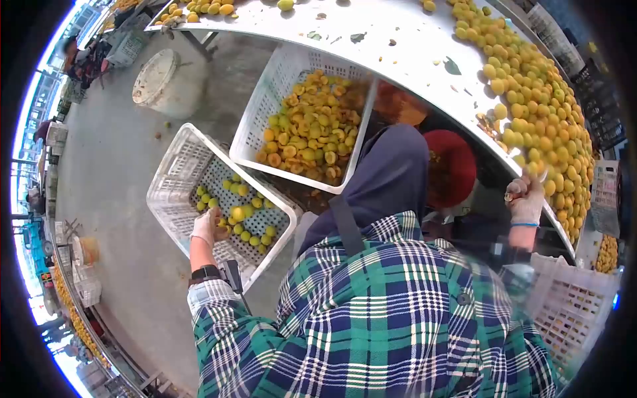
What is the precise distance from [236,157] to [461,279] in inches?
23.69

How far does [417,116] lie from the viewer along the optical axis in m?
0.722

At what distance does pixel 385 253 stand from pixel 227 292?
0.282 m

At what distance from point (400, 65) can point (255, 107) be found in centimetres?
44.7

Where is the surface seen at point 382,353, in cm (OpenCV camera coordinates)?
(4.9, 12.9, 12.4)

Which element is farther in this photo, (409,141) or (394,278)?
(409,141)

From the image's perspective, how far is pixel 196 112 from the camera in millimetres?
879

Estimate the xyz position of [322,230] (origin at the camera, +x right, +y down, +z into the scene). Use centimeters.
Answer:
(0.0, 6.4, 37.5)

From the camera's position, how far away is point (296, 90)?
801 mm

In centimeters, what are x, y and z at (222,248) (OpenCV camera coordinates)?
(-41.6, 22.0, 76.5)

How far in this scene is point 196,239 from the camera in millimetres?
381

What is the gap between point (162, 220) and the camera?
0.575 m

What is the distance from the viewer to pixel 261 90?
579 mm

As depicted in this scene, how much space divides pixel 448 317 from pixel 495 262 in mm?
236

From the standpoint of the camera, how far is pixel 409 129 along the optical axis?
1.121ft

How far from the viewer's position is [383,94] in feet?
1.924

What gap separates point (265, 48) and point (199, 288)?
1093 millimetres

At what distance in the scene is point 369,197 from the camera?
13.40 inches

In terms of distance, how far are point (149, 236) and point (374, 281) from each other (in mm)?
1185
